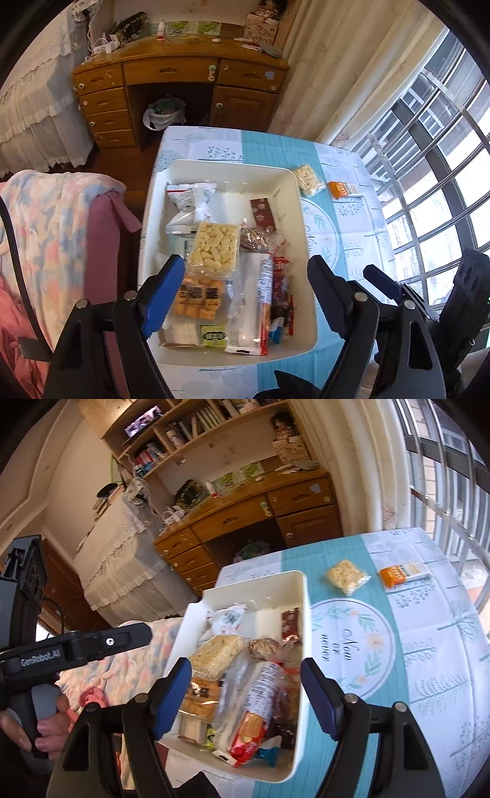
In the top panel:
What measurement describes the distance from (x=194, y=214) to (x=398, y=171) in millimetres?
674

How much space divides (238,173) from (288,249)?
167 mm

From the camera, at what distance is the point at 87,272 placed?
0.36m

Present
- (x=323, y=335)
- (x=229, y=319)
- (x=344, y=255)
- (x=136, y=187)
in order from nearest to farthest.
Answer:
(x=229, y=319) < (x=323, y=335) < (x=344, y=255) < (x=136, y=187)

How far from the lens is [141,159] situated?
1.11 m

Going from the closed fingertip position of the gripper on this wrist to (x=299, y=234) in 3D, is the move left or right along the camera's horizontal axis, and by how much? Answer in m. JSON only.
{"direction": "right", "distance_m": 0.095}

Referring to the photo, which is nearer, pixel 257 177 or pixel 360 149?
pixel 257 177

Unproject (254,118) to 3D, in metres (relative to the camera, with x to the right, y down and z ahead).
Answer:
(0.059, -0.524, 1.022)

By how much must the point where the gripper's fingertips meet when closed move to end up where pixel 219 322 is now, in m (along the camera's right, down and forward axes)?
(-0.036, 0.138, 0.115)

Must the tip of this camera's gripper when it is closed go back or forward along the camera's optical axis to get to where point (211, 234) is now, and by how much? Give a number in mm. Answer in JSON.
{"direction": "forward", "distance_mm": 148}

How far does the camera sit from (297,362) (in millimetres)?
261

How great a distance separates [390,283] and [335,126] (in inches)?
19.91

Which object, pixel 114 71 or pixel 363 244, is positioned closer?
pixel 363 244

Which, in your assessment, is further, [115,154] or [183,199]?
[115,154]

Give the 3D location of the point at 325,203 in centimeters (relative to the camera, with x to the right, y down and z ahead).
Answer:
(20.4, -1.1, 44.3)

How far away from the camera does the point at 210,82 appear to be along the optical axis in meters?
0.79

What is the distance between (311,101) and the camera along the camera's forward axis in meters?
0.57

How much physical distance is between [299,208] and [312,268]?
220 mm

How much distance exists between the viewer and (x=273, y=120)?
3.181 feet

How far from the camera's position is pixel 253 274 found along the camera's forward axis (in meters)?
0.27

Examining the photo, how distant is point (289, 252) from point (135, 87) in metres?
1.14

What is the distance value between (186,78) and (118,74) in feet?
1.23

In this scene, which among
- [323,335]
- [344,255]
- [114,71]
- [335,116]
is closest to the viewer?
[323,335]

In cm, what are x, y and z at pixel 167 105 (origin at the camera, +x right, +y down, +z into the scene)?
(-53.2, -71.1, 110.3)

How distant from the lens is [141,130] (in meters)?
1.06

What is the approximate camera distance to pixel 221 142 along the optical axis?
1.502 ft

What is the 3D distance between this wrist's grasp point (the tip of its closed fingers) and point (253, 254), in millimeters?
171
